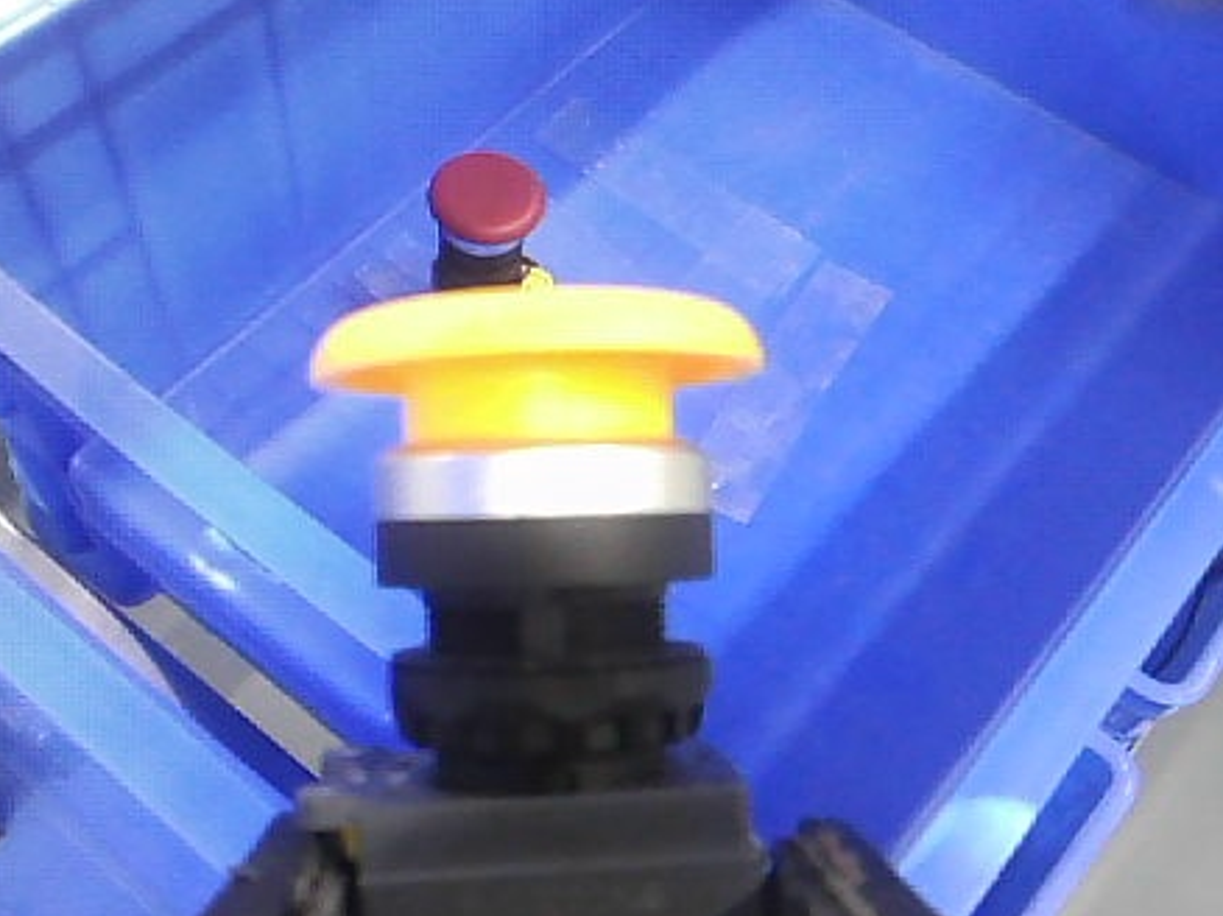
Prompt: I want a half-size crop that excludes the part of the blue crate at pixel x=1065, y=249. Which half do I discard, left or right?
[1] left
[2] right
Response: [2] right

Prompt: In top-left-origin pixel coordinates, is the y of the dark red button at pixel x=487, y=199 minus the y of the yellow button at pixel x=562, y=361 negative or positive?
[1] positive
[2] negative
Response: [2] negative

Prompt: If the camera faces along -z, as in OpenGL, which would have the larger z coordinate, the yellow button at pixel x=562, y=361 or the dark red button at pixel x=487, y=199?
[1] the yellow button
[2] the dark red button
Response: [1] the yellow button

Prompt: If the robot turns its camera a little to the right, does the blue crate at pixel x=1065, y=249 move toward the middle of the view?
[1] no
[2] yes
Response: [2] yes

